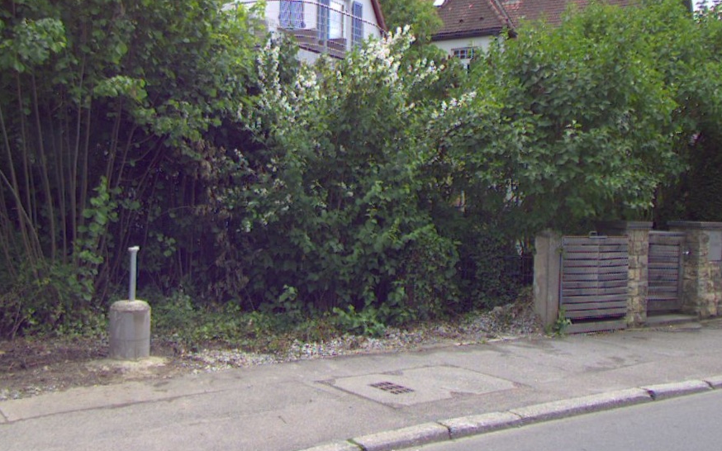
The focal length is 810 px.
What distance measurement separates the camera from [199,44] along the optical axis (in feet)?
32.3

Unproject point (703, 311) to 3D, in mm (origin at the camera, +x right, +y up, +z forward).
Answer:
(4487, -1088, 11972)

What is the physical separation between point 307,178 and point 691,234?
18.6 feet

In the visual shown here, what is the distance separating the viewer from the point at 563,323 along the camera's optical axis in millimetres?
9967

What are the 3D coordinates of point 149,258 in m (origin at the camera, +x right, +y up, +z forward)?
(-2.63, -0.40, 9.89)

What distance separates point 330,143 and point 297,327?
2.22 m

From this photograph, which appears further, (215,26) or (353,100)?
(215,26)

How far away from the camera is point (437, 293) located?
33.4 feet

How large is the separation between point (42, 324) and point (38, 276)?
1.70ft

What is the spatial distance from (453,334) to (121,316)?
11.3 ft

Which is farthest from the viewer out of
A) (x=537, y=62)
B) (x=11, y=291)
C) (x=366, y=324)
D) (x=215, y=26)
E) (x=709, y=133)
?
(x=709, y=133)

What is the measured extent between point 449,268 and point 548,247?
1271 mm

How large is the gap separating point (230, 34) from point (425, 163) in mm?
3117

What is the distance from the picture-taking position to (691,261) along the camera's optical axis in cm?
1193

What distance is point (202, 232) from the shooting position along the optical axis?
425 inches

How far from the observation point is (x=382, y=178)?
9.60 m

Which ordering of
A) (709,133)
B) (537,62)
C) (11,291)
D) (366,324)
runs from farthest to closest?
(709,133), (537,62), (366,324), (11,291)

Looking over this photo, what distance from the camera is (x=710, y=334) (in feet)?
33.7

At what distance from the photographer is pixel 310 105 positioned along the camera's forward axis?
9.85 m

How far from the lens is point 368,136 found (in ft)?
32.7

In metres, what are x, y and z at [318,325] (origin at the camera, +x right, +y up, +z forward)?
(-0.47, -1.01, 8.70)

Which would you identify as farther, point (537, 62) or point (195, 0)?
point (537, 62)

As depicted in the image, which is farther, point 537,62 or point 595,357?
point 537,62
